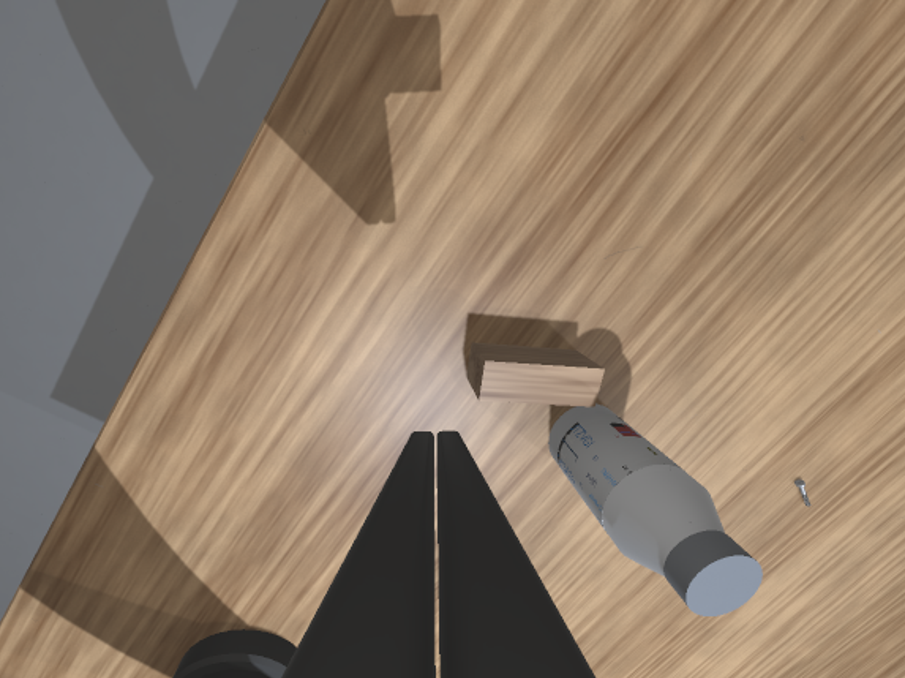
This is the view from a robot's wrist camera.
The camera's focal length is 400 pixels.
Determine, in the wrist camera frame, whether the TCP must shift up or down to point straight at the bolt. Down
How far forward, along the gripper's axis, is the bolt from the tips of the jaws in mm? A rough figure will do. 137 millimetres
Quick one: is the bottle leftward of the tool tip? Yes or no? No
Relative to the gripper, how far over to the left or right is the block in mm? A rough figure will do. Right: 49 millimetres
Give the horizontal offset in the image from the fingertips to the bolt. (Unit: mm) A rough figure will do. Right: 264 millimetres
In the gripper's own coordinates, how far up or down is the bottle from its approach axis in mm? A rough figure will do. Down: 55 millimetres
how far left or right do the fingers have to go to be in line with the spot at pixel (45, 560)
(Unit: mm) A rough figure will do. Left: 235 millimetres
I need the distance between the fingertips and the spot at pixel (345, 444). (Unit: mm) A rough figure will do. 137 millimetres
